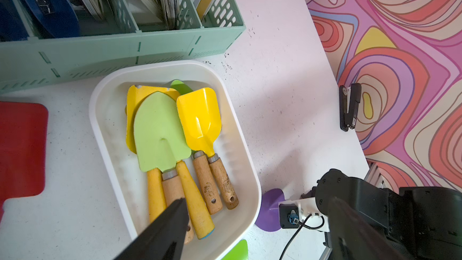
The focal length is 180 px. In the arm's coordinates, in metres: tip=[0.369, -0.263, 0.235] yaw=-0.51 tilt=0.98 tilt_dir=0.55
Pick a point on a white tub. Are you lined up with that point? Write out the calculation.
White tub: pixel (203, 252)
Going straight down, the gripper lands at: (174, 189)
Error right in the image ≈ 0.044 m
Error up in the image ≈ -0.073 m
Image right, in the arm's axes = (cos(yaw), sin(yaw)) = (cos(-0.51), sin(-0.51)) = (0.873, -0.488)
Image up, in the arm's axes = (-sin(yaw), cos(yaw)) = (0.488, 0.873)
Move = error right × image right + error up × image up = 0.044 × (0.873, -0.488) + (-0.073) × (0.488, 0.873) = (0.003, -0.085) m
New position = tip + move = (0.369, -0.263) + (0.003, -0.085) = (0.372, -0.348) m
Distance to move = √(0.003² + (-0.085)²) = 0.085 m
Lined up (within 0.02 m)? 0.085 ≥ 0.02, so no
